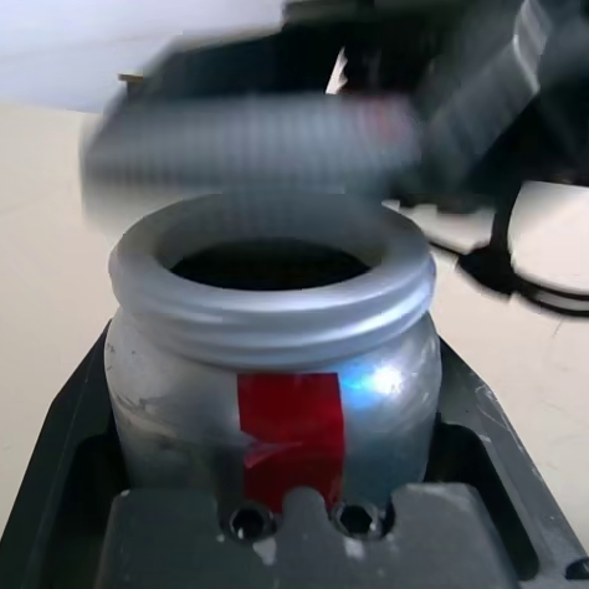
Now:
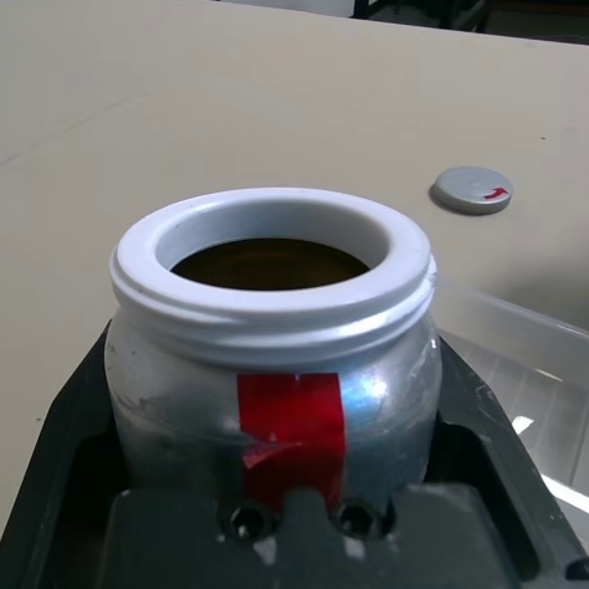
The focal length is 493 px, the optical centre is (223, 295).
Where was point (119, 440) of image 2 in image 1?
on the gripper
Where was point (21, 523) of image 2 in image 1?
on the gripper
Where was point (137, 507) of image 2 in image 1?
on the gripper
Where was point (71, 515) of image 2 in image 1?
on the gripper
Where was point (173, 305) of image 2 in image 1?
moved
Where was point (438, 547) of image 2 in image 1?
on the gripper
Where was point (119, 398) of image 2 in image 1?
on the gripper
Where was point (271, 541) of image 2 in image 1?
on the gripper
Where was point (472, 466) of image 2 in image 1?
on the gripper
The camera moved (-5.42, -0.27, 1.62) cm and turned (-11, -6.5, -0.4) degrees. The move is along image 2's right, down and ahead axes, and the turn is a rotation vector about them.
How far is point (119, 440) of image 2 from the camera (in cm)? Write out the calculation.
Match in image 1: it moves with the camera, so can't triangulate
Depth by eye ≈ 8.3 cm
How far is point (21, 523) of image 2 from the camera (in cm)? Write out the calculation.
Match in image 1: it moves with the camera, so can't triangulate
Depth by eye ≈ 6.7 cm
